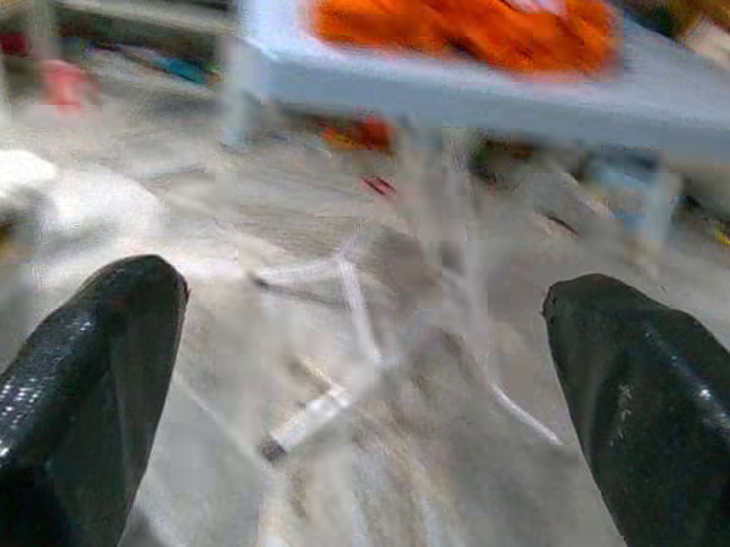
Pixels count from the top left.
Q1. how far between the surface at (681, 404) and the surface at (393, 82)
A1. 47.6 cm

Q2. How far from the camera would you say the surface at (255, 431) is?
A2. 110.2 cm

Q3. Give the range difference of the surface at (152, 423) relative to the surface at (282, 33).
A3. -45.4 cm

